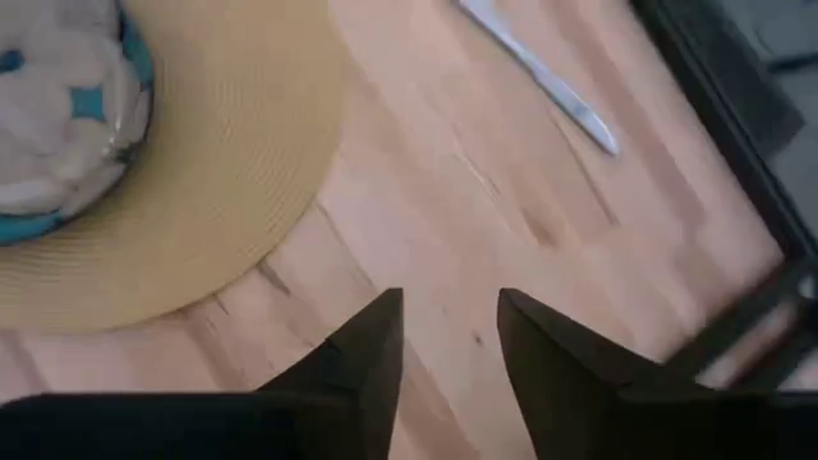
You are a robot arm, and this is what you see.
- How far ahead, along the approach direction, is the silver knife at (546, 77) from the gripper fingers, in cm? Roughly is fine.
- I'd say 31 centimeters.
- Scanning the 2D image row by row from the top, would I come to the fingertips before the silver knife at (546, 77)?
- No.
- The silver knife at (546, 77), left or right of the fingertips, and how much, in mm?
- Roughly 115 millimeters to the right for the silver knife at (546, 77).
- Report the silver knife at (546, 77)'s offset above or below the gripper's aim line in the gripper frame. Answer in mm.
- The up/down move of the end effector in its own frame that lines it up with the silver knife at (546, 77) is 56 millimeters up.
